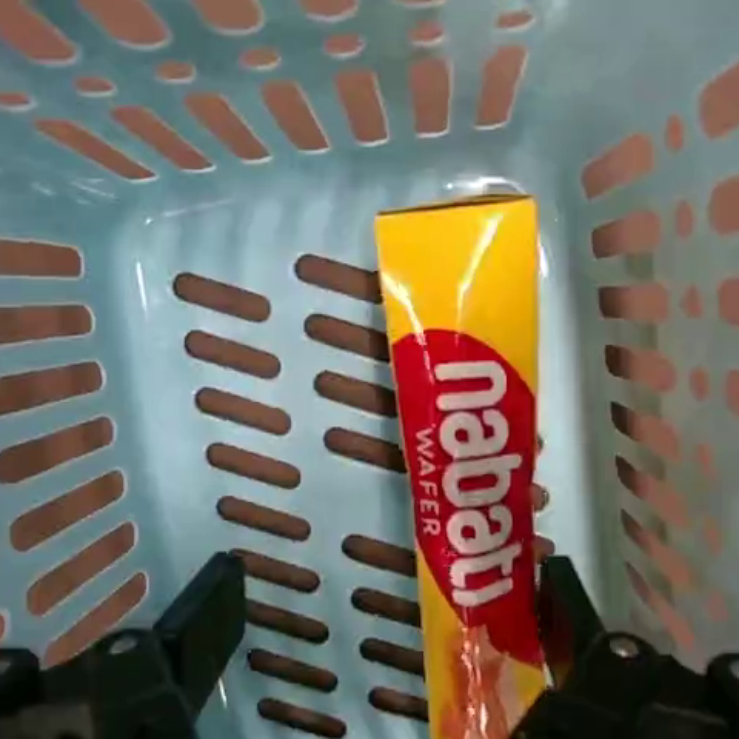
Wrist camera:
What depth would a depth sensor at the camera report for the yellow-orange box at (465, 478)? 144 mm.
Sideways adjustment for the yellow-orange box at (465, 478)? 18 mm to the right.
Vertical offset of the yellow-orange box at (465, 478) w.r.t. gripper axis, tool frame. 28 mm up.
